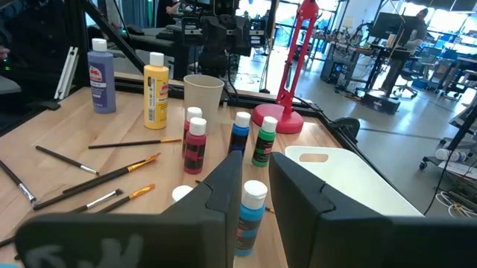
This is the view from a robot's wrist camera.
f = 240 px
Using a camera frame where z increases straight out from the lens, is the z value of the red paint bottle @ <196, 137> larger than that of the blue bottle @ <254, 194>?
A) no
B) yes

B

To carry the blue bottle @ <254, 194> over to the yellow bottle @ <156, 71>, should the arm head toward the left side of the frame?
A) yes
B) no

A

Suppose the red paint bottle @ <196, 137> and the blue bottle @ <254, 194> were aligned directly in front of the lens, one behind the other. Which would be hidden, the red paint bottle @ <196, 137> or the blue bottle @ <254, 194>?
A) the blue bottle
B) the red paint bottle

B

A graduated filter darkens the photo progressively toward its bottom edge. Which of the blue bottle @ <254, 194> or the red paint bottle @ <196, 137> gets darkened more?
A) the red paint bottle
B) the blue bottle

B

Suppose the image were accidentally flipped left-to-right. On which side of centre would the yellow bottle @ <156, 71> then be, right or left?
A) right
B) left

A

